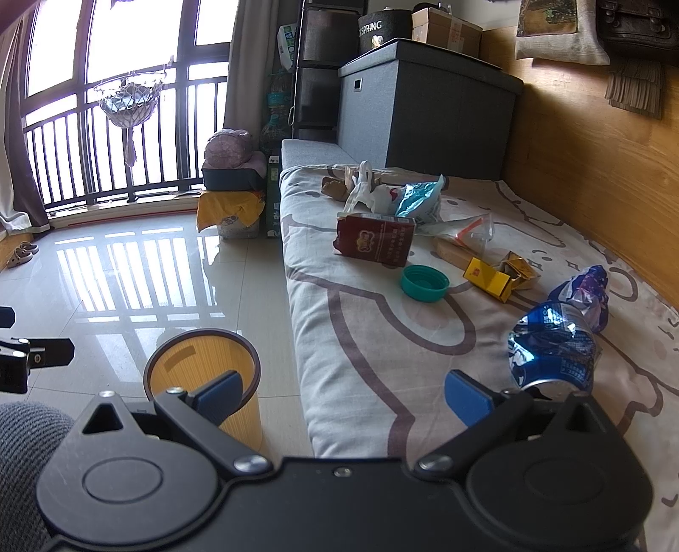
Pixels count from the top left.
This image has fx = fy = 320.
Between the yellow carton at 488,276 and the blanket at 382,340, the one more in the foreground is the blanket.
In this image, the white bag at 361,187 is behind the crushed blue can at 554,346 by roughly 27 centimeters.
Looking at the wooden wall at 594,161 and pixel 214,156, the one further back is pixel 214,156.
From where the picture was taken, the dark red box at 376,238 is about 34 centimeters away.
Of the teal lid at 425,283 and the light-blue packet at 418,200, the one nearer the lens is the teal lid.
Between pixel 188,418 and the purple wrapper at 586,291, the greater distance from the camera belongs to the purple wrapper at 586,291.
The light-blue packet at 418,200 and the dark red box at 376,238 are 13 centimeters apart.
